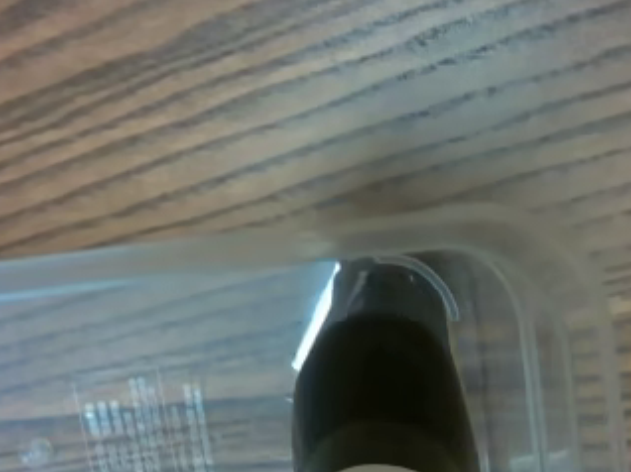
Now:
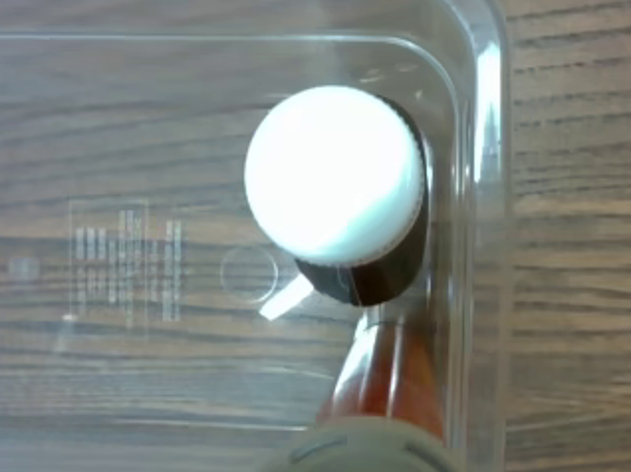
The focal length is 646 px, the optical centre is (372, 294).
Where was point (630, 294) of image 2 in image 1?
out of view
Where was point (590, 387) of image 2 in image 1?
out of view
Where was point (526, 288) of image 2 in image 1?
[618, 396]
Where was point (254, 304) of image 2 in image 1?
hidden
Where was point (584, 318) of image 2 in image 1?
out of view
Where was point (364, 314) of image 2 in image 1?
hidden
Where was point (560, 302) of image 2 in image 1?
out of view
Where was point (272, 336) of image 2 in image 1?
out of view
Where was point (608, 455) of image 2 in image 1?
out of view
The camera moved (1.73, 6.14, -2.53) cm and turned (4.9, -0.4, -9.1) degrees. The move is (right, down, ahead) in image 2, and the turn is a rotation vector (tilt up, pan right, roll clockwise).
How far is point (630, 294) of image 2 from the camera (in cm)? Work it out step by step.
Match in image 1: out of view, so can't triangulate
Depth ≈ 21.4 cm
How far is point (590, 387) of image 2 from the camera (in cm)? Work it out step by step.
Match in image 1: out of view, so can't triangulate
Depth ≈ 21.8 cm
